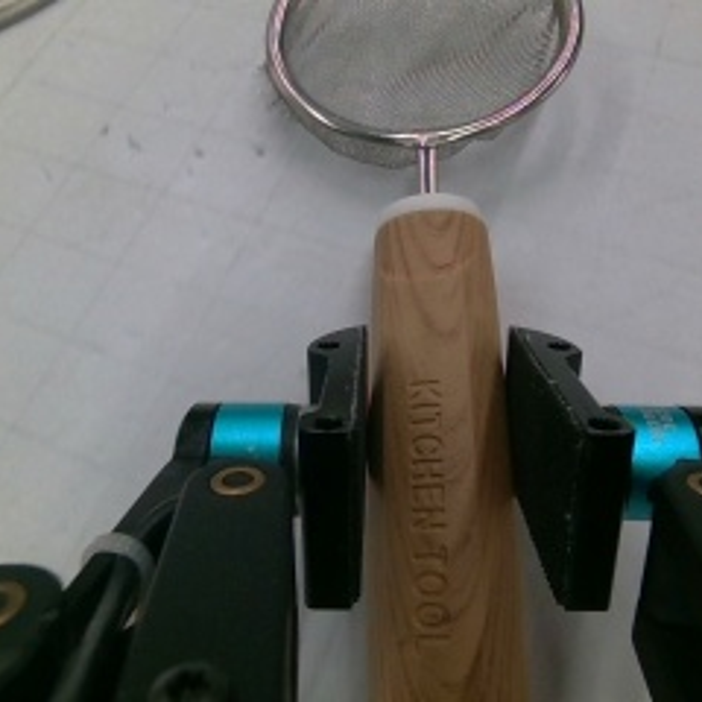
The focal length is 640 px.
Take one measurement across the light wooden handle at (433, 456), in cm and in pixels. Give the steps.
True size ≈ 1.8 cm
Opposite edges: (381, 456), (507, 456)
Size in the image = 507 − 381 = 126 px
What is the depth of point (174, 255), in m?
0.14
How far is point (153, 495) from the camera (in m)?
0.07
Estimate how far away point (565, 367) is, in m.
0.09
